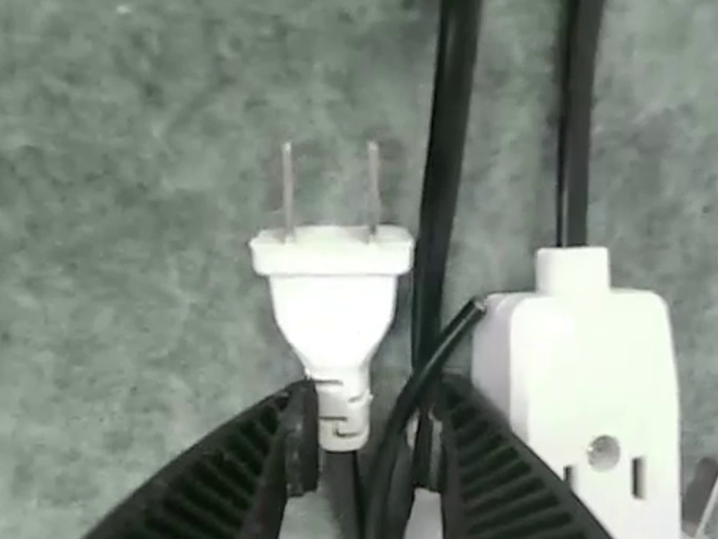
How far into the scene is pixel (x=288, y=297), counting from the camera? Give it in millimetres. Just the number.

115

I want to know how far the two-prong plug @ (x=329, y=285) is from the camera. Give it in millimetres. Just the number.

115

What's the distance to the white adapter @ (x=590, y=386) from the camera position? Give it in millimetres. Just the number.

114

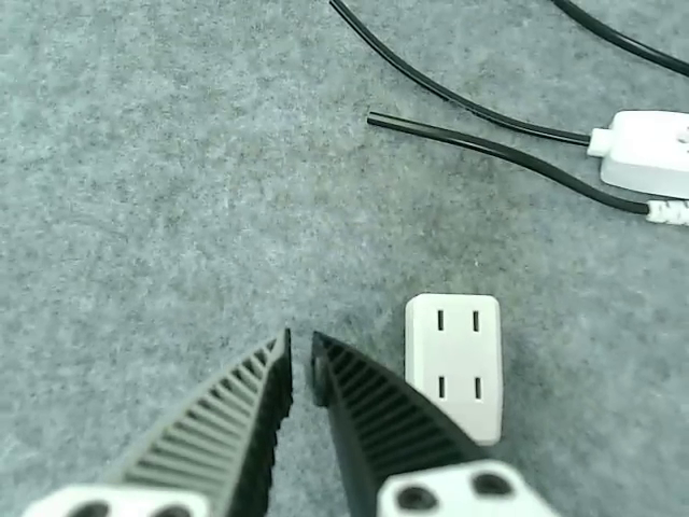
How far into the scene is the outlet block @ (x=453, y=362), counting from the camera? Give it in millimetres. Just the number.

163

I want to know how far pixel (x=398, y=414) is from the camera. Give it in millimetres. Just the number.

95

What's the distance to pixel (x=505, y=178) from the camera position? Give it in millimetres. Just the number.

211

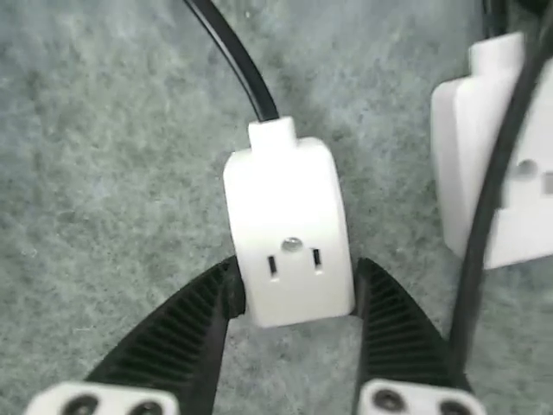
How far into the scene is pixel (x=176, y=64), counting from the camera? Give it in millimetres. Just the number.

106

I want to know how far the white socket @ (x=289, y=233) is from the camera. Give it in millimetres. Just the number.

101

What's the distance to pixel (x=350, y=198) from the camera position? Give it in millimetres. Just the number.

121

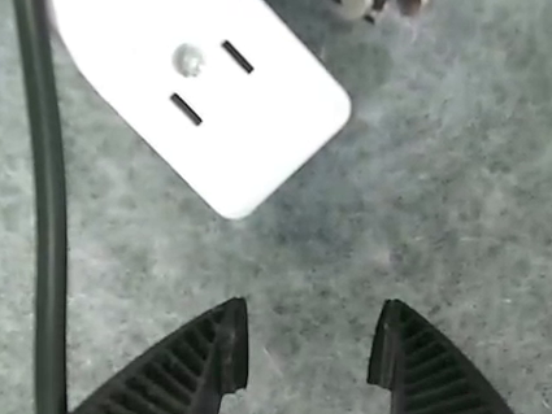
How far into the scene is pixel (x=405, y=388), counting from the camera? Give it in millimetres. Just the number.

101

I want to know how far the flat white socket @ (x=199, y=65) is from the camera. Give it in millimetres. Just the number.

99

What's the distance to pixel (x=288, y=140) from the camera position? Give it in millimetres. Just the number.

100

